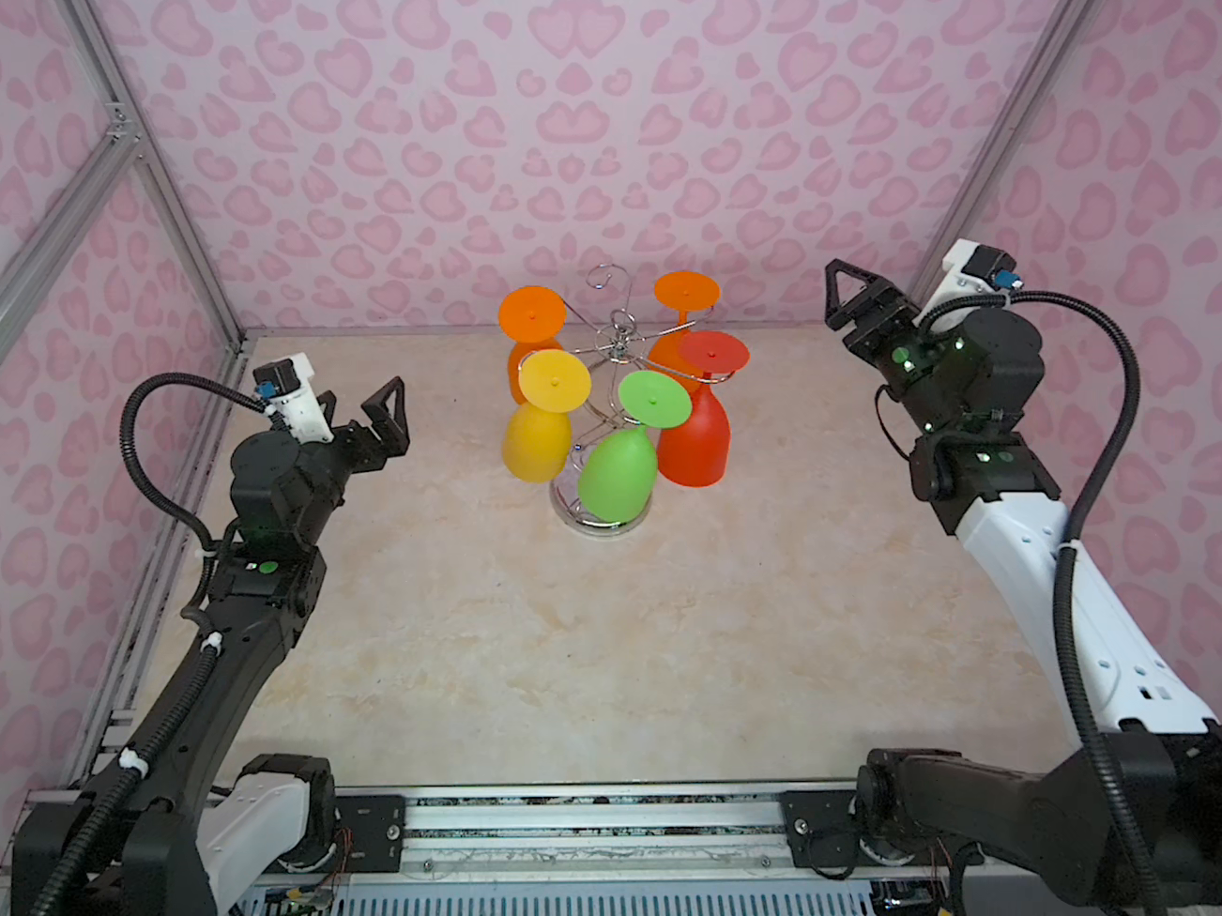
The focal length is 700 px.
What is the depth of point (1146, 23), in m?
0.778
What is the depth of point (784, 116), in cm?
97.5
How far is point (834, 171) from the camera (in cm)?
103.8
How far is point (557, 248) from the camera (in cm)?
113.9
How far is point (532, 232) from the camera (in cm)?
111.6
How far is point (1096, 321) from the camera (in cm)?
60.6
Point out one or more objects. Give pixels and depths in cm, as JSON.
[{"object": "green plastic wine glass", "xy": [653, 403], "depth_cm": 70.1}, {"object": "red plastic wine glass", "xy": [700, 449], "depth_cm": 81.5}, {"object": "yellow plastic wine glass", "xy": [540, 426], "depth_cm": 79.7}]
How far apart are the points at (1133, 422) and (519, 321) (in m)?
0.555
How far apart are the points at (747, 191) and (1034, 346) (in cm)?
59.2
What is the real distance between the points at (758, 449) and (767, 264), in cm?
31.5
